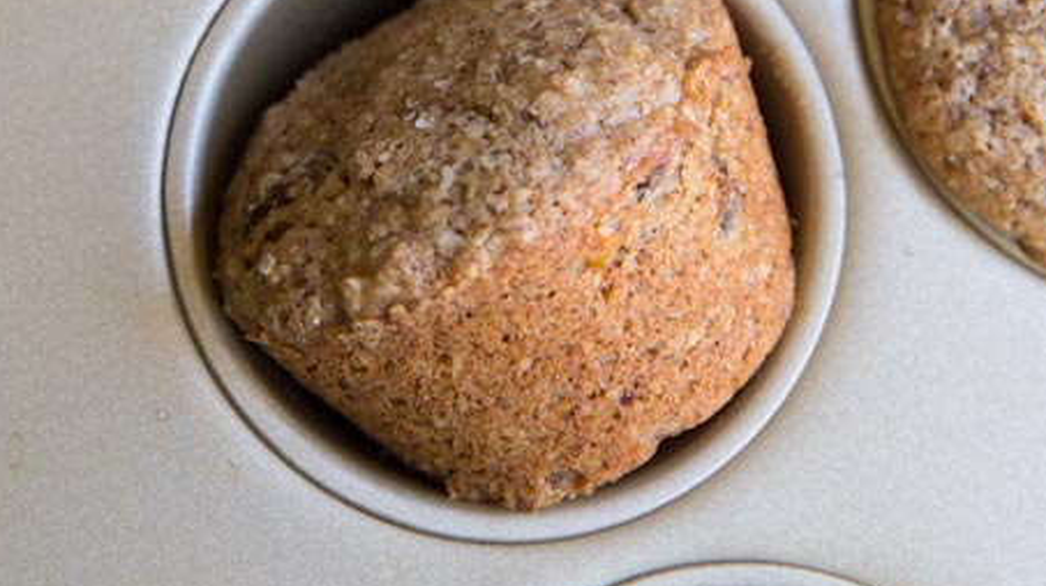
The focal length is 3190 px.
the baked muffin seen at 520,222 distance from viewpoint - 31 cm
the baked muffin seen at 520,222 width, estimated - 5 cm
